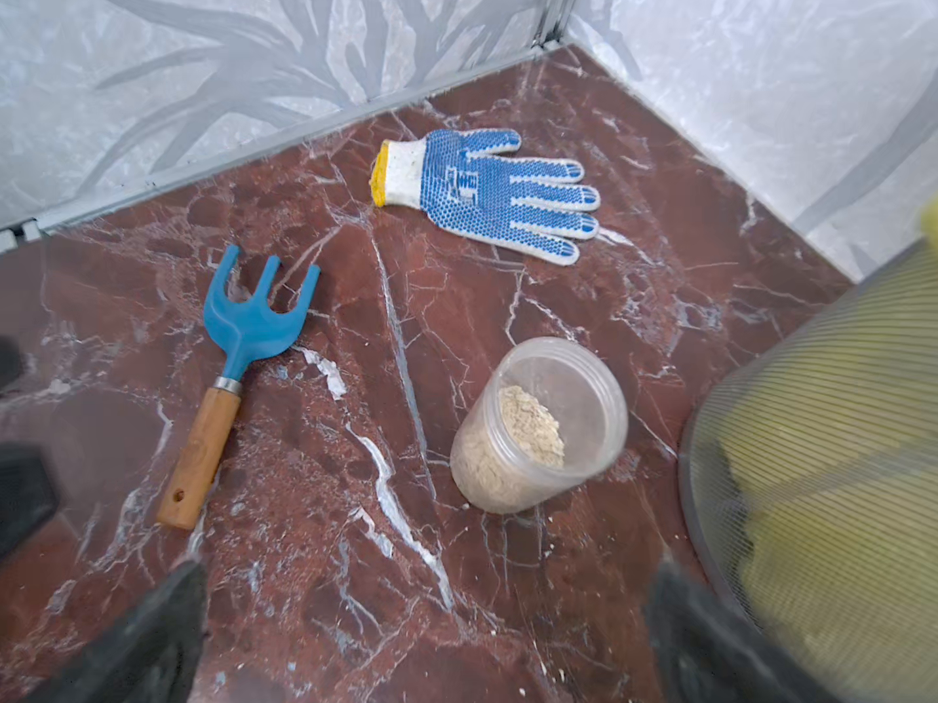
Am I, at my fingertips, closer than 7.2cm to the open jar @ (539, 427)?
no
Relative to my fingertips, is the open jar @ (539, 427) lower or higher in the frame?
higher
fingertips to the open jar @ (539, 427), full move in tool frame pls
right 5.4cm; down 4.7cm; forward 11.0cm
